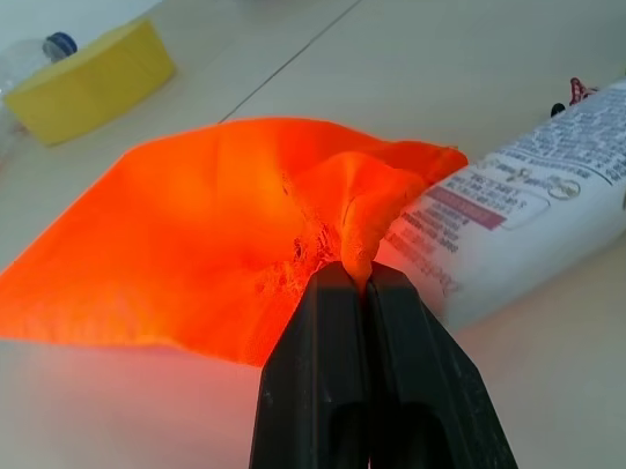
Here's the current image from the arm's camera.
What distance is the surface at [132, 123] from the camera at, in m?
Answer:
roughly 0.369 meters
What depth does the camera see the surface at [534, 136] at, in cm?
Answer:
roughly 14.5 centimeters
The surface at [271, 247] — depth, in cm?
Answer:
roughly 14.6 centimeters
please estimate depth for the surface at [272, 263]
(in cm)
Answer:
roughly 14.4 centimeters
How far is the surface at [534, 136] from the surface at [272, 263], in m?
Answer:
roughly 0.092 meters
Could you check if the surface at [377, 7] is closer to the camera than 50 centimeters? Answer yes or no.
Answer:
yes
